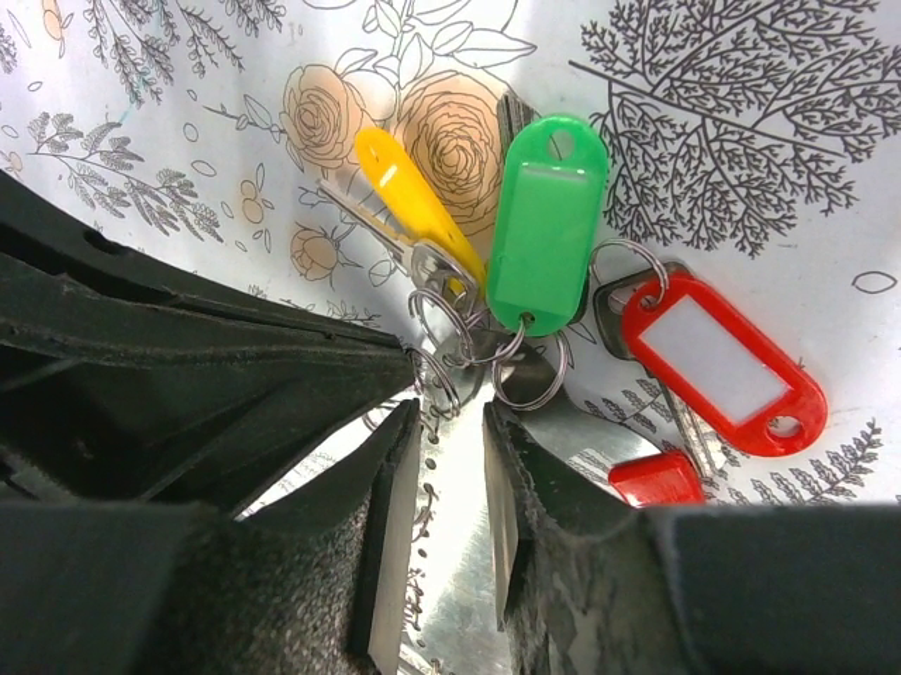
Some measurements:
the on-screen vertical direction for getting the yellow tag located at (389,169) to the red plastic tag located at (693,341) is down
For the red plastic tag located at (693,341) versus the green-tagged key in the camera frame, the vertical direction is down.
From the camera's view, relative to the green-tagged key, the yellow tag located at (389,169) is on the left.
